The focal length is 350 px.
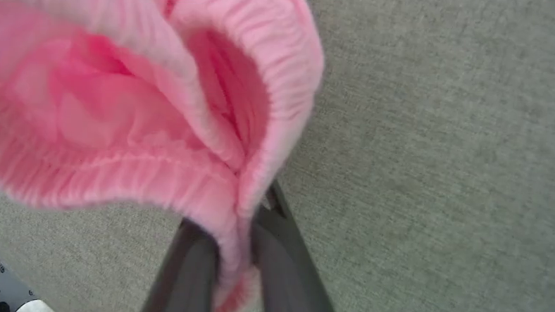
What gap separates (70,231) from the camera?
0.178 meters

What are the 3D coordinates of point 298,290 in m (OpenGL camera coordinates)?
(0.004, -0.024, -0.065)

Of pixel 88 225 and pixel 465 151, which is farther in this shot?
pixel 88 225

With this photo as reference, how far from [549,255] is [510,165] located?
0.033 meters

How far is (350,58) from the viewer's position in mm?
145

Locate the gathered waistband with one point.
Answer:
(71, 177)

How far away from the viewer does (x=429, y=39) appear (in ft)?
0.458

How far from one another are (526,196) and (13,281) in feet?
1.829

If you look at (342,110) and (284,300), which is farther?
(342,110)

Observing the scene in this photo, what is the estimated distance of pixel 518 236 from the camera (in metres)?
0.133

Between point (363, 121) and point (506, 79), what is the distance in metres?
0.053

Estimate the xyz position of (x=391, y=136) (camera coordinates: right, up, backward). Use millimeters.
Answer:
(44, 8, -141)

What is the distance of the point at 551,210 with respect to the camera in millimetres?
131

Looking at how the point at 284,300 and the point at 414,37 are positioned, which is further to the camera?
the point at 414,37

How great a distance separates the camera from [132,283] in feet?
0.557

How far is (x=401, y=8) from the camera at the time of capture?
14.2cm

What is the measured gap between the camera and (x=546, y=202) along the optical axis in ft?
0.432

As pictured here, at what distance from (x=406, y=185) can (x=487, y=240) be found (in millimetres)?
32
